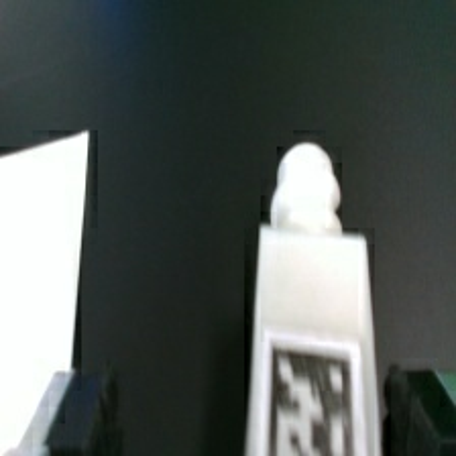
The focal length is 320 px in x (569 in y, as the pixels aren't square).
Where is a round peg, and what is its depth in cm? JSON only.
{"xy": [306, 188], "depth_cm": 10.6}
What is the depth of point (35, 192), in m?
0.147
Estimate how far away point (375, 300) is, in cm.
12.0
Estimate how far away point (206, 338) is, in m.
0.118
